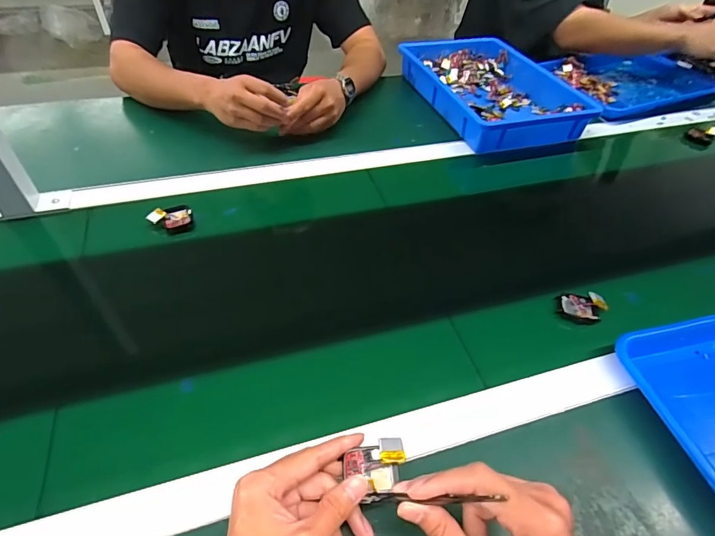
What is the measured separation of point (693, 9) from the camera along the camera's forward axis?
0.97 m

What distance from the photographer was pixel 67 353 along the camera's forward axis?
772mm

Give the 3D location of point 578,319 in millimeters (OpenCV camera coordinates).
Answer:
(260, 61, 499)

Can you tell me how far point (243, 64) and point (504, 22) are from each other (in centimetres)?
62.2

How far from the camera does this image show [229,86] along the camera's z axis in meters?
0.64

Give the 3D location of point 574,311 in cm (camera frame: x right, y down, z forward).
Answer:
(25.4, 5.1, 49.9)

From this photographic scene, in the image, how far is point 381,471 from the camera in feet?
1.11

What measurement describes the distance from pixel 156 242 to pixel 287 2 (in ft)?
2.06

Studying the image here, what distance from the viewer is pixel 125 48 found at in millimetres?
736

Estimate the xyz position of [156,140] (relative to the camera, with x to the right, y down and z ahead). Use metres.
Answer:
(-0.371, -0.235, 0.783)

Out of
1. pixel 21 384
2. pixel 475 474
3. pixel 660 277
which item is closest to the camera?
pixel 475 474

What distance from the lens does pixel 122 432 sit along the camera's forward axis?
398 mm

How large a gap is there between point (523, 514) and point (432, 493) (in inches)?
2.19

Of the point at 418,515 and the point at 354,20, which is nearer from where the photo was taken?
the point at 418,515

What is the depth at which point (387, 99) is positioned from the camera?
0.89 m

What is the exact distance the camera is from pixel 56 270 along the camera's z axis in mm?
661

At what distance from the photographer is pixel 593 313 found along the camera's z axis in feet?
1.65

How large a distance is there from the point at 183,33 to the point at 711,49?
1.06 m

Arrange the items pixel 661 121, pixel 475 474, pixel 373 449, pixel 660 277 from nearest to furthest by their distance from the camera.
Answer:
pixel 475 474
pixel 373 449
pixel 660 277
pixel 661 121

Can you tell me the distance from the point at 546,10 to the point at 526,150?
17.08 inches

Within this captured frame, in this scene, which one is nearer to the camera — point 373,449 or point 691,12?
point 373,449

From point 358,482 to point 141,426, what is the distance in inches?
8.93

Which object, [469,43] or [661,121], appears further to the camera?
[469,43]
